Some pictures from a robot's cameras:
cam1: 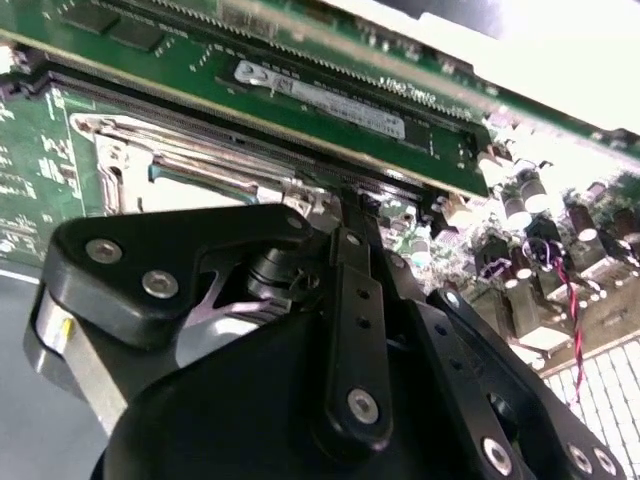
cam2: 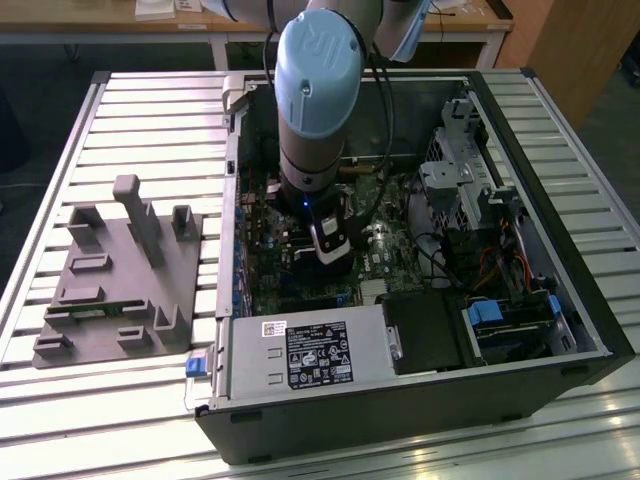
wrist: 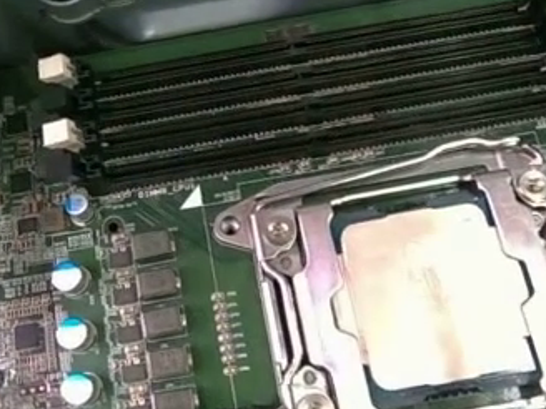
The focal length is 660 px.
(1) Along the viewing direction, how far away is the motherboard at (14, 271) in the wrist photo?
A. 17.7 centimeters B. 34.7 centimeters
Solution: A
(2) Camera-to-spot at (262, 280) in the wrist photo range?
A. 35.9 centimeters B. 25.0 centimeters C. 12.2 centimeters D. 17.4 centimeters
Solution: D
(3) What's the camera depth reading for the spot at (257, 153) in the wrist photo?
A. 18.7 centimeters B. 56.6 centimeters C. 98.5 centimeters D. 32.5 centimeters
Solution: A
